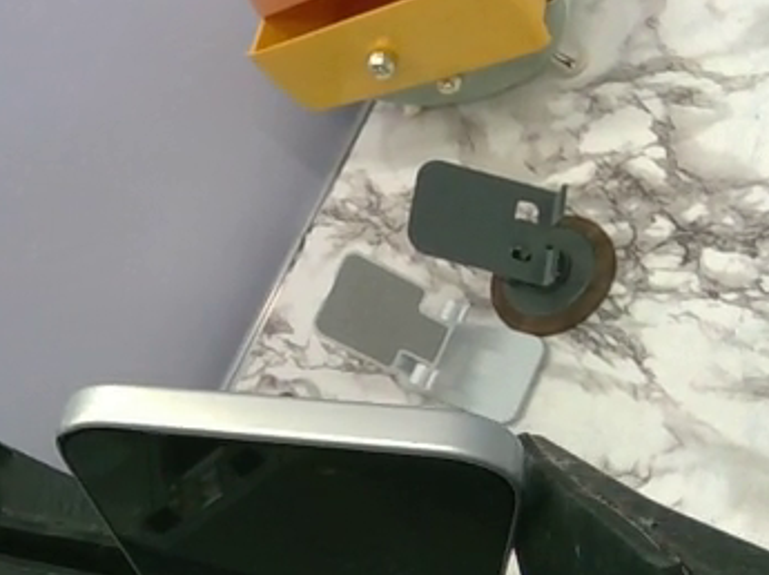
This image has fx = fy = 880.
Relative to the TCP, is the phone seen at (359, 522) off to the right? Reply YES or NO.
YES
